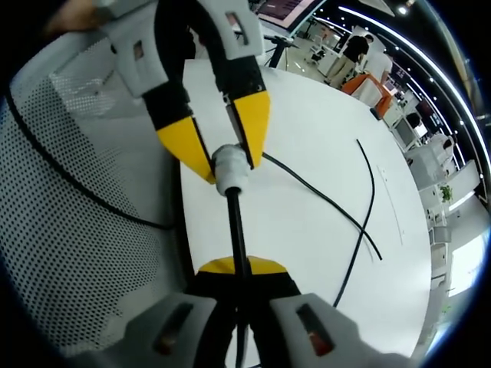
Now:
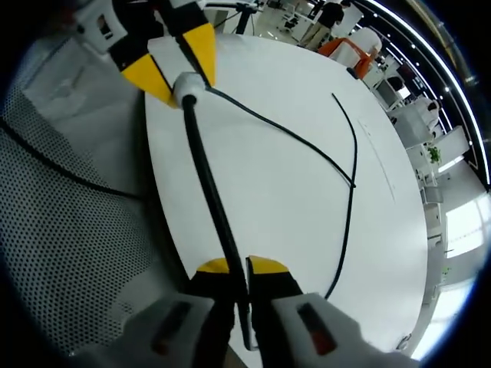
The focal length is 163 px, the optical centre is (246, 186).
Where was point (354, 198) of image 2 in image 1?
[362, 243]
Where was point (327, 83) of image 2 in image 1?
[351, 127]
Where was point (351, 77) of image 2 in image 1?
[374, 119]
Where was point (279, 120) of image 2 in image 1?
[305, 167]
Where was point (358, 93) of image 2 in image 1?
[379, 136]
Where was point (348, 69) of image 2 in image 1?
[371, 109]
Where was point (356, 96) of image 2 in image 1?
[377, 140]
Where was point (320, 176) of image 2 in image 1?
[335, 225]
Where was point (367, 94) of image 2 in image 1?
[387, 136]
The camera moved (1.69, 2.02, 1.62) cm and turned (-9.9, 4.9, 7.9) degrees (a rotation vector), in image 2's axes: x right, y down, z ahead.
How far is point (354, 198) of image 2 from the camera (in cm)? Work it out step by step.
Same point in image 1: (362, 243)
Lens distortion: too large to triangulate
Depth ≈ 27.6 cm
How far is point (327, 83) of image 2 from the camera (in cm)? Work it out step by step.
Same point in image 1: (351, 127)
Lens distortion: too large to triangulate
Depth ≈ 42.6 cm
